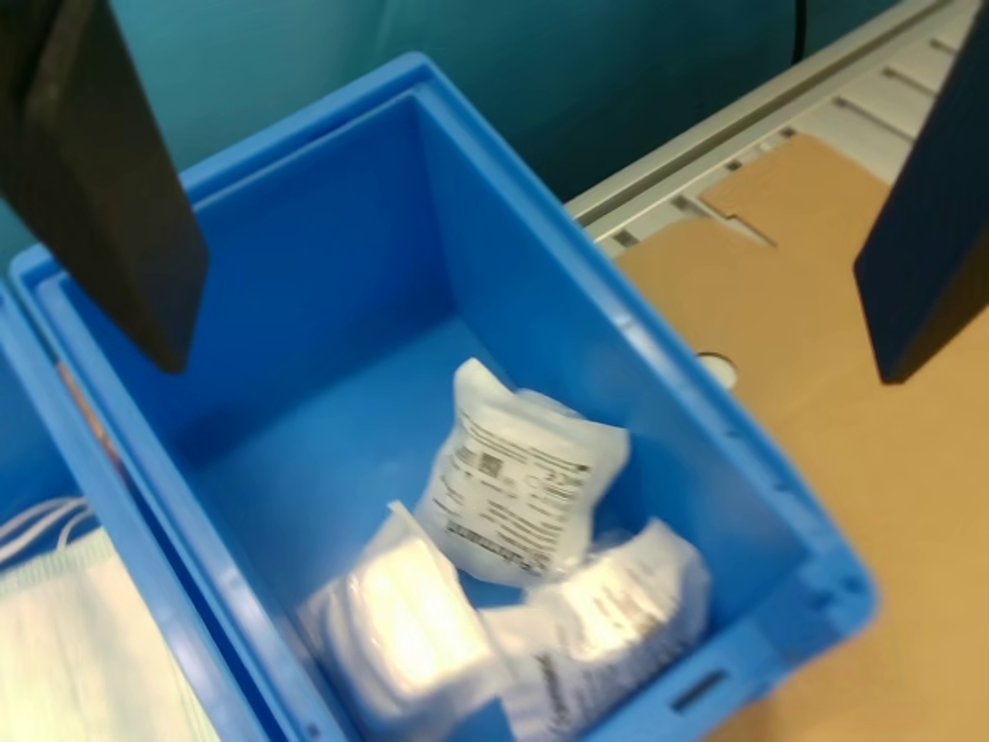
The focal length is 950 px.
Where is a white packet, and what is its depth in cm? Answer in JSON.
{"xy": [523, 470], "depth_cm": 33.8}
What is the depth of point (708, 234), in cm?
49.6
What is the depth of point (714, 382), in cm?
27.5
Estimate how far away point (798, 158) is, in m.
0.52
